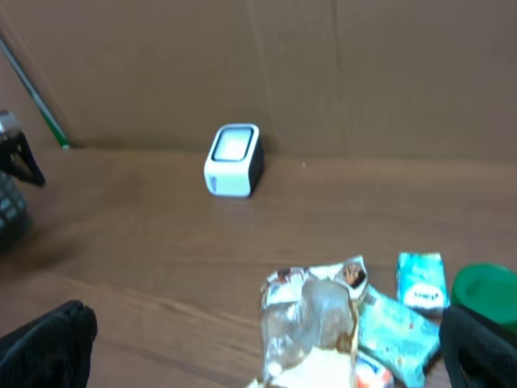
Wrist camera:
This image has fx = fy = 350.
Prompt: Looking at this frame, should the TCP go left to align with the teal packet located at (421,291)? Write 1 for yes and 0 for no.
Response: 0

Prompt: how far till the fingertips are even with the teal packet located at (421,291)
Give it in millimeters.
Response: Approx. 246 millimeters

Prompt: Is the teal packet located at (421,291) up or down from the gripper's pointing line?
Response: Down

